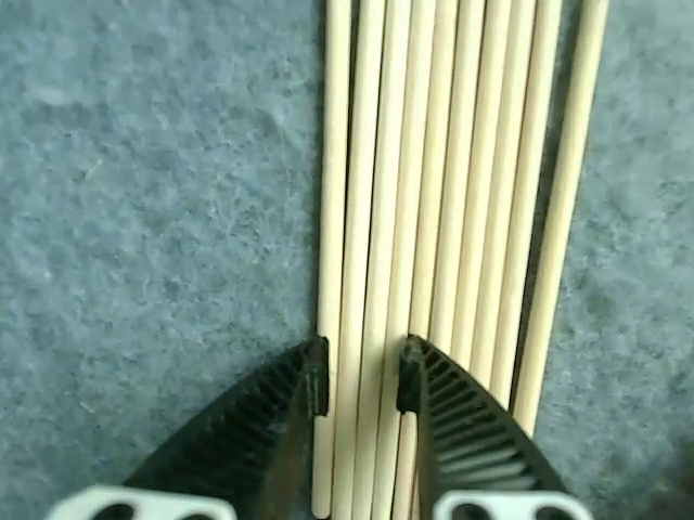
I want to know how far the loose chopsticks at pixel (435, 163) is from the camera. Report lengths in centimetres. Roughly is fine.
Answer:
12 centimetres
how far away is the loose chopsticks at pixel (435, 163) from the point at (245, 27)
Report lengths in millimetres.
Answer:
55 millimetres
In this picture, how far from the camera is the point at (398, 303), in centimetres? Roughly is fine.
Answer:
12 centimetres
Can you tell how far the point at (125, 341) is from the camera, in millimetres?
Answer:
123 millimetres
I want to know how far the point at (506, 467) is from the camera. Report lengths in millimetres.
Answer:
83 millimetres
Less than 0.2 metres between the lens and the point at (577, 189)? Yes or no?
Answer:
yes
